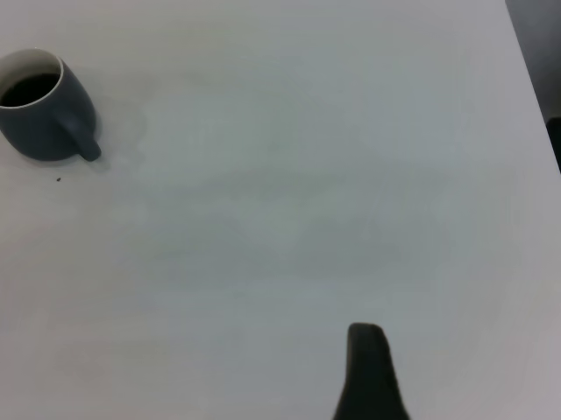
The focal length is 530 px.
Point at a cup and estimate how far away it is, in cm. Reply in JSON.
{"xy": [47, 113], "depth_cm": 49.4}
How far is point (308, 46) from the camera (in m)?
0.643
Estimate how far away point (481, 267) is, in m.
0.509
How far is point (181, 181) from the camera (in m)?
0.552
